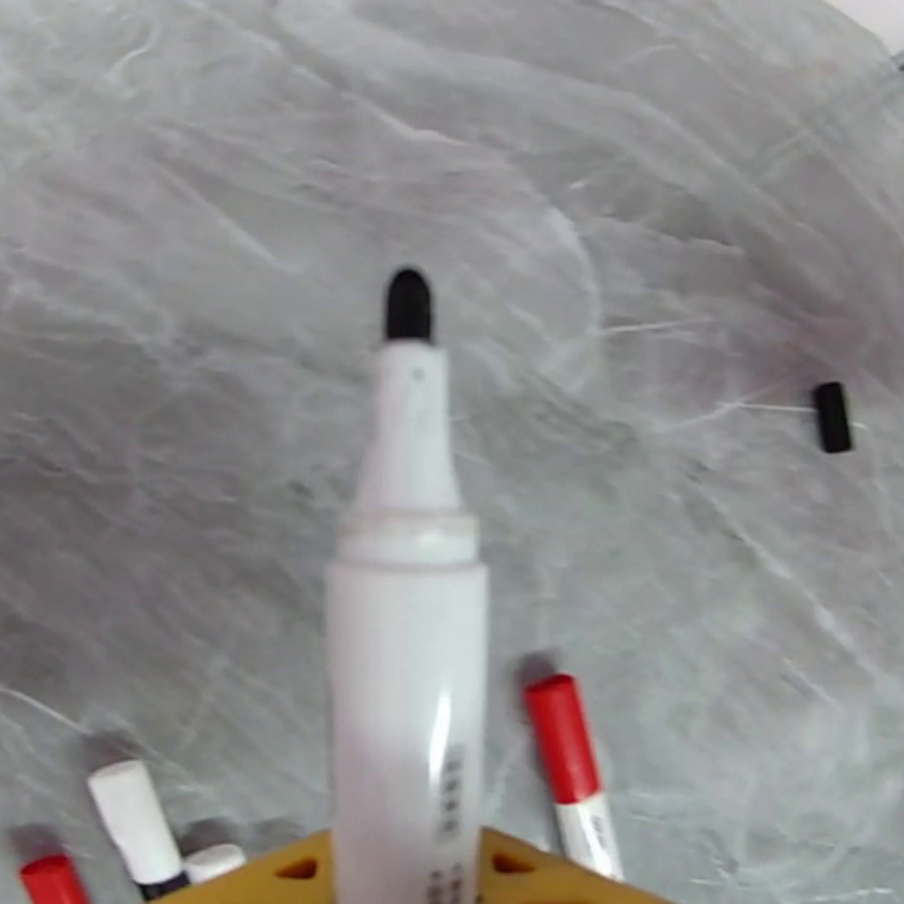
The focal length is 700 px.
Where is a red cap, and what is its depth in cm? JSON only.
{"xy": [551, 699], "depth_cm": 19.4}
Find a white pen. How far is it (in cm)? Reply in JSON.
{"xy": [405, 581], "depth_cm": 5.5}
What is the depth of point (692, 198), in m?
0.265
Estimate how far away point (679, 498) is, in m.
0.236
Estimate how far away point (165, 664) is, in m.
0.174
